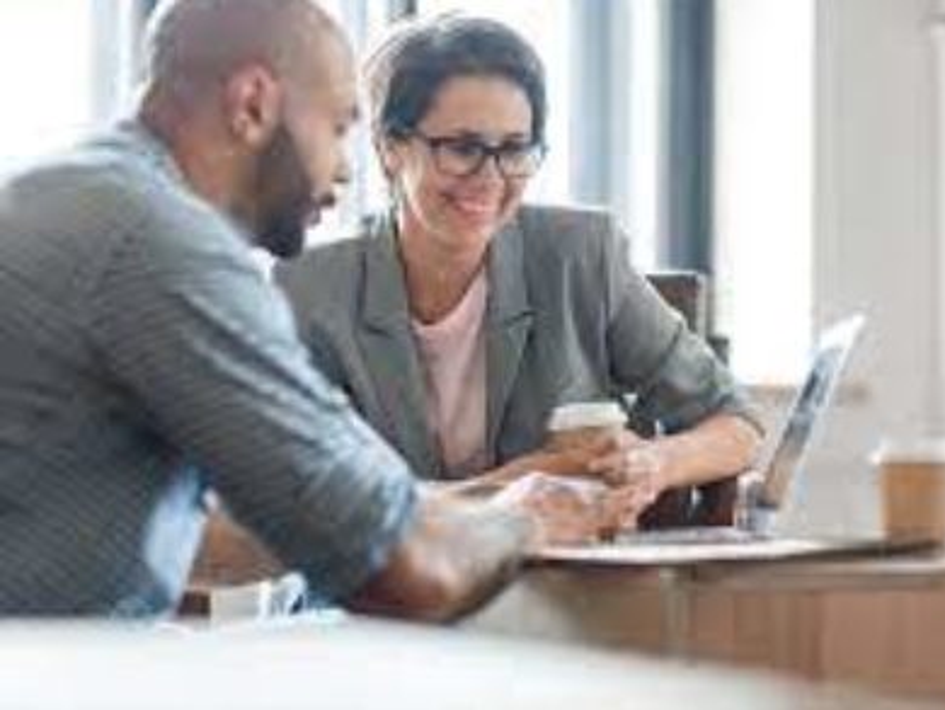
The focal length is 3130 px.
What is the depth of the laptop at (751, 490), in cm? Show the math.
Opposite edges: (536, 559), (864, 315)
Real span ~ 36.9 cm
Span in pixels = sqrt((864 - 536)**2 + (559 - 315)**2) = 409 px
Depth = focal length * real span / span in pixels = 3130 * 36.9 / 409 = 282.4 cm
